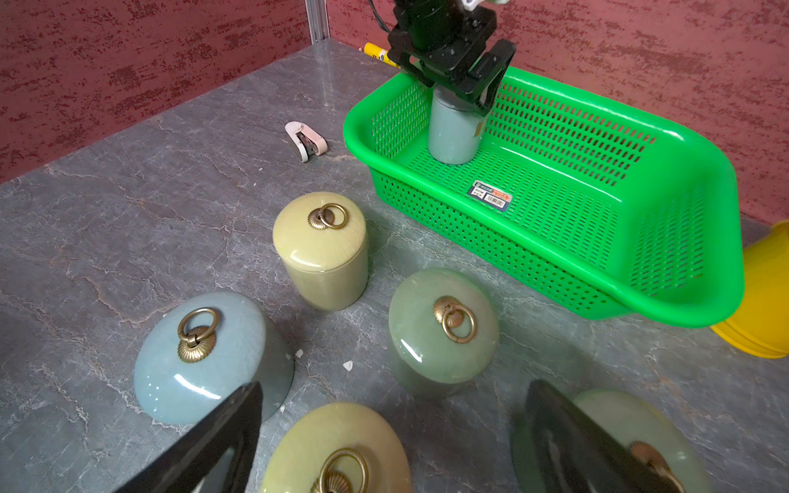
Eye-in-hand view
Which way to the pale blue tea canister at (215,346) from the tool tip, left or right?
Left.
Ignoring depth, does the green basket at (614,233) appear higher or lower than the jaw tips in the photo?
Higher.
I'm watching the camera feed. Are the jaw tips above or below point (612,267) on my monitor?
Below.
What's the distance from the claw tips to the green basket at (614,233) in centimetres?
~39.2 centimeters.
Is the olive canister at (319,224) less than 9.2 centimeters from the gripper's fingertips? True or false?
False.
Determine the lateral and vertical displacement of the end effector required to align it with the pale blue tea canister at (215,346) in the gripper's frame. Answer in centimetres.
Left: 11.2 centimeters, down: 4.6 centimeters.
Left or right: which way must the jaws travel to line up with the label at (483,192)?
Right.
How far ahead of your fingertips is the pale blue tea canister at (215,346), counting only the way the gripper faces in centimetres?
~6.6 centimeters.
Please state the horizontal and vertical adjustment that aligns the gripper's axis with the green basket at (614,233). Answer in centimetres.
Right: 28.6 centimeters, down: 6.1 centimeters.
